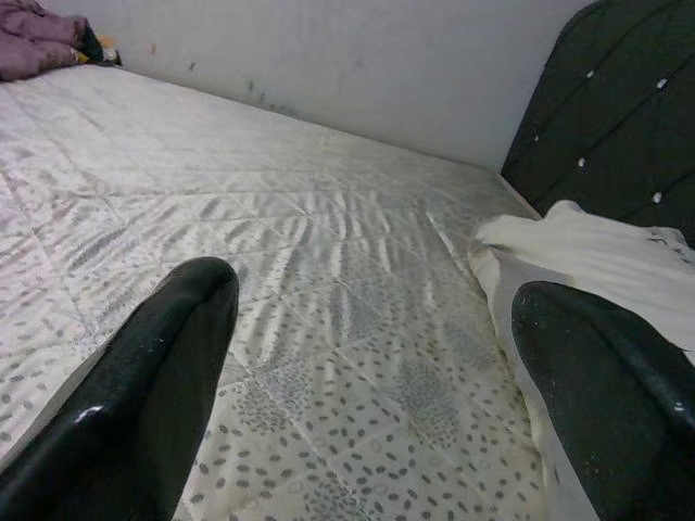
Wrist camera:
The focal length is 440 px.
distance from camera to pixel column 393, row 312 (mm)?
Approximately 556 mm.
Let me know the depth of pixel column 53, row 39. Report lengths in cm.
Approximately 118.3 cm.
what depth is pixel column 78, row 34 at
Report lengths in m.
Approximately 1.216 m.
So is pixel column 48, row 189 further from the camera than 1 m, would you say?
No.
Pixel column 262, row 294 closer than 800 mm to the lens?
Yes.
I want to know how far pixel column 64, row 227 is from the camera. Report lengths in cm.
Approximately 52.2 cm.
